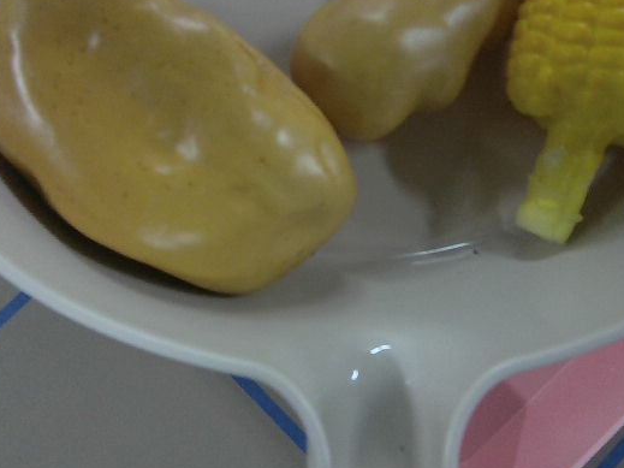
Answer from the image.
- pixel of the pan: (387, 369)
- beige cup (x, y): Not found.
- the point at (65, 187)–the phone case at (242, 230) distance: Can't see any phone case.
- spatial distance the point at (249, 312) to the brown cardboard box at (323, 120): Not visible.
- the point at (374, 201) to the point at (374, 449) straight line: 3.2 inches.
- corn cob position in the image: (618, 28)
